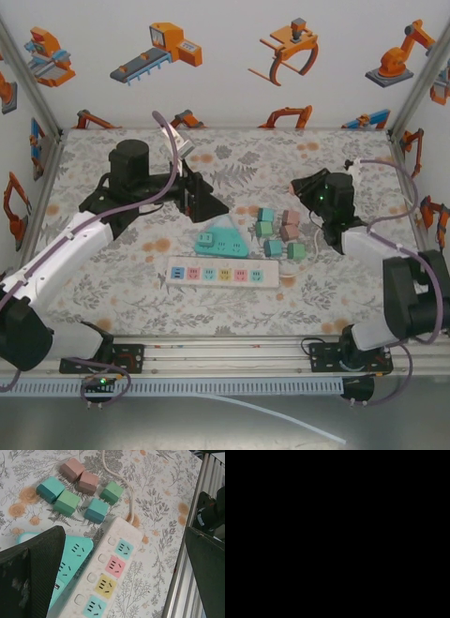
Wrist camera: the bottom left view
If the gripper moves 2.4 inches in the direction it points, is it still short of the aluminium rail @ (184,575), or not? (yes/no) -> Yes.
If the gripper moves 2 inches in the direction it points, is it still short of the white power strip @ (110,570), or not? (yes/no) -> Yes.
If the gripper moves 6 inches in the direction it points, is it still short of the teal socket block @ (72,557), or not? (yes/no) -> No.
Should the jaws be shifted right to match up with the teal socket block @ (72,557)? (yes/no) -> No.
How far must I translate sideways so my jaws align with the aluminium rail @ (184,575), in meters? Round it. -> Right 0.15 meters.
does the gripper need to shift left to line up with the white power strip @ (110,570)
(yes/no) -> Yes.
